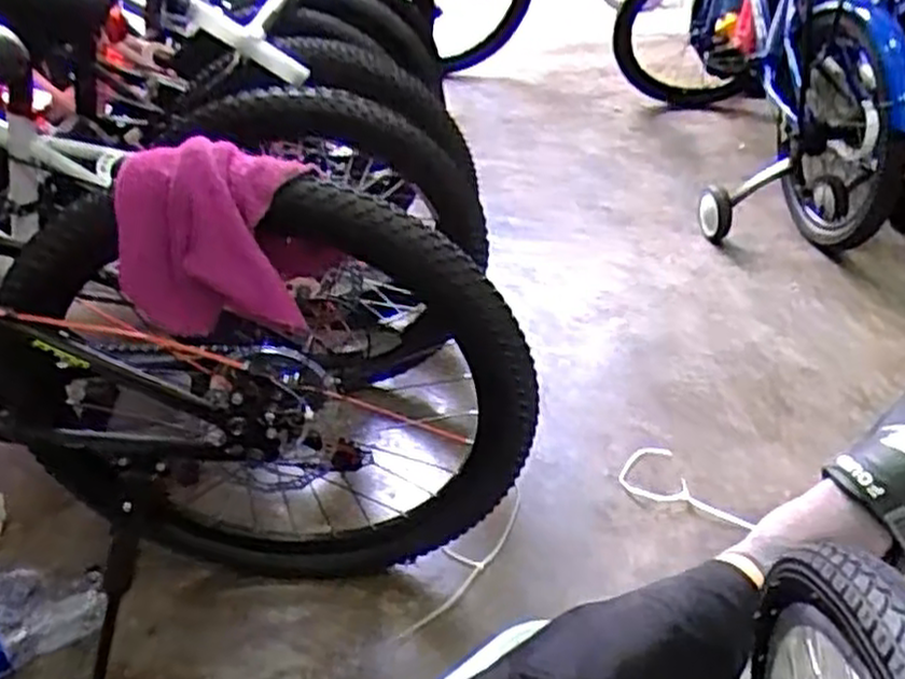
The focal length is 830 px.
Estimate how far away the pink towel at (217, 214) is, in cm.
70.3
